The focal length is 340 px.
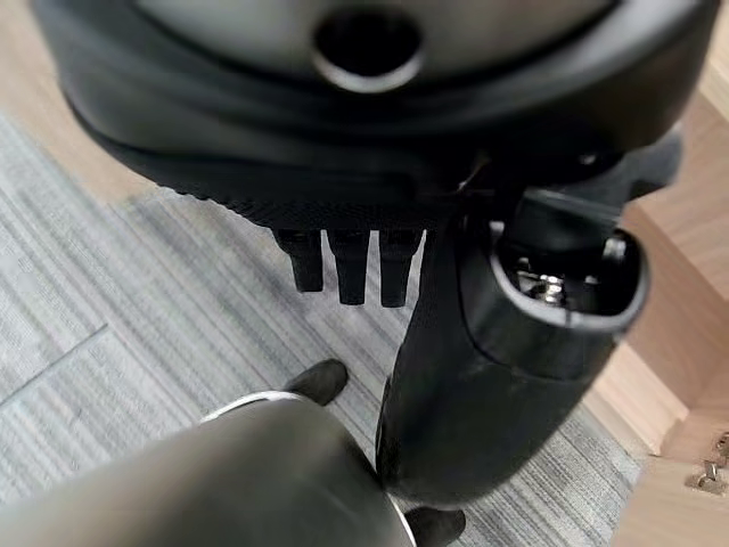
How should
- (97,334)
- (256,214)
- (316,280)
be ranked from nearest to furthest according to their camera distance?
(256,214), (316,280), (97,334)

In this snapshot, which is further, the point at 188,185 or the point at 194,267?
the point at 194,267

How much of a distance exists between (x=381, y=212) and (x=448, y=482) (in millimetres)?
62

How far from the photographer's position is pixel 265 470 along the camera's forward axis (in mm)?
64

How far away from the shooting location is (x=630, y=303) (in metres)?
0.05

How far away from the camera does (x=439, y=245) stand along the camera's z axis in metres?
0.06

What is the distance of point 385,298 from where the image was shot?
193 millimetres

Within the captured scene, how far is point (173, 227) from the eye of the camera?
0.55 meters

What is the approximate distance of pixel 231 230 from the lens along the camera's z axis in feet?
1.86

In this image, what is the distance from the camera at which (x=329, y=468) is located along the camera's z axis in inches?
3.18

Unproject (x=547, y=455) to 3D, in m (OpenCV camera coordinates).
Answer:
(0.260, 0.263, 0.537)

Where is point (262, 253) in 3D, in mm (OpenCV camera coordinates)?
(-194, -55, 567)

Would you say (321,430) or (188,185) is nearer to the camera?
(188,185)

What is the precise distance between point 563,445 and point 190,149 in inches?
25.17

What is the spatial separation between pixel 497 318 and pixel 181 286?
0.59m

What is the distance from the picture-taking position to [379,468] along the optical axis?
0.09 m

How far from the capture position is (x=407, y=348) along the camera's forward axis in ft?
0.24

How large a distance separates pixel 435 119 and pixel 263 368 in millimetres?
541

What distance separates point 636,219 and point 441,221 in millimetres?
582

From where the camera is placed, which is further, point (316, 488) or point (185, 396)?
point (185, 396)

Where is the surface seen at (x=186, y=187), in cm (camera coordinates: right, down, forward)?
(-3.5, -1.8, 6.2)

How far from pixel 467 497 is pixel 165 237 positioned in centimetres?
60.7

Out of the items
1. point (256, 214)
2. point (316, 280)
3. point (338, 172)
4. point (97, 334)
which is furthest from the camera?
point (97, 334)
